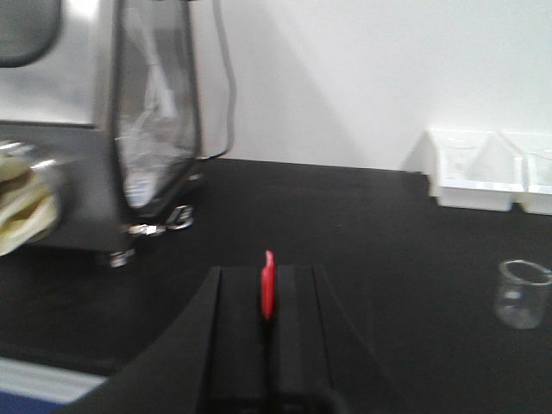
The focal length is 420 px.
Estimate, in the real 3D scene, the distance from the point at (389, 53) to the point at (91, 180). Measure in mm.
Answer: Around 708 millimeters
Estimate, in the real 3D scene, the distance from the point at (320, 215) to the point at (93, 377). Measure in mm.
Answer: Around 494 millimeters
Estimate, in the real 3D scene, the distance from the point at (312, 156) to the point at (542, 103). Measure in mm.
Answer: Around 526 millimeters
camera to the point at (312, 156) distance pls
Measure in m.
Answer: Around 1.100 meters
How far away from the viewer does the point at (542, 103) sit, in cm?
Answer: Around 95.0 centimeters
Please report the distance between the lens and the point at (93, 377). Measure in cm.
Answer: Around 48.7 centimeters
